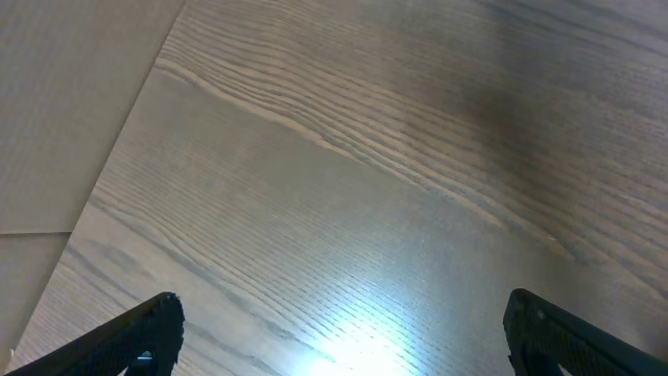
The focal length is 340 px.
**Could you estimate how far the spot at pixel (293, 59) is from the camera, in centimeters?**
38.5 cm

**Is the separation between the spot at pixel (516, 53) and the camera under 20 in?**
yes

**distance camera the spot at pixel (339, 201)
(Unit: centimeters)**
35.2 cm

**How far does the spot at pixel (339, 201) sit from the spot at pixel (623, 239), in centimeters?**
25.5 cm

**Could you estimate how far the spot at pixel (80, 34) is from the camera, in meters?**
0.351 m

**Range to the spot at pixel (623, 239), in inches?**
11.5 in

